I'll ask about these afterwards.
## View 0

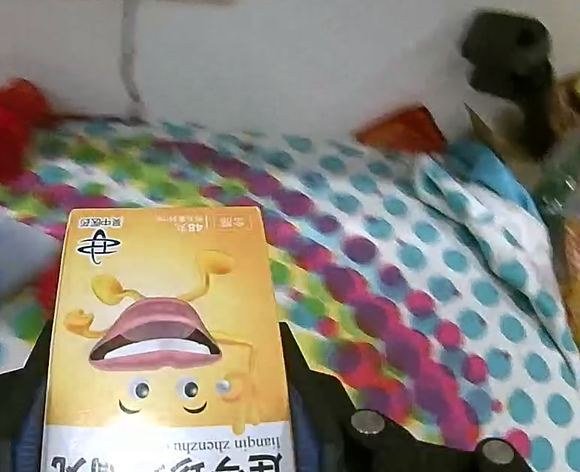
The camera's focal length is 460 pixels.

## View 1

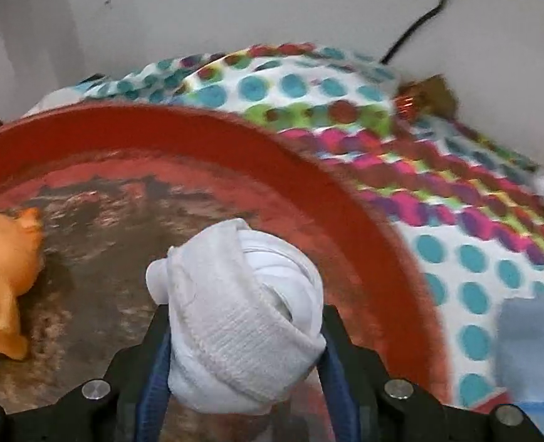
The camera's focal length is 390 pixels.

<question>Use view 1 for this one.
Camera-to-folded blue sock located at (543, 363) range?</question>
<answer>6.5 inches</answer>
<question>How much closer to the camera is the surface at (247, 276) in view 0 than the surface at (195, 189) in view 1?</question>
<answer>5.5 inches</answer>
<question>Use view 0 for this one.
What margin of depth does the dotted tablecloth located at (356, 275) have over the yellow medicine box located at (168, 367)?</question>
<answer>8.4 inches</answer>
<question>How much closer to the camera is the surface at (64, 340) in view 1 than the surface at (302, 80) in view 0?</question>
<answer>8.5 inches</answer>
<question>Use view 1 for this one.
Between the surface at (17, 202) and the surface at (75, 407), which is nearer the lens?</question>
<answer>the surface at (75, 407)</answer>
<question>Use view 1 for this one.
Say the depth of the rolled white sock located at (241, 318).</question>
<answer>3.6 inches</answer>
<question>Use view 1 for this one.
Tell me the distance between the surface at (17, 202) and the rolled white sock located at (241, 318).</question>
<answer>8.5 inches</answer>
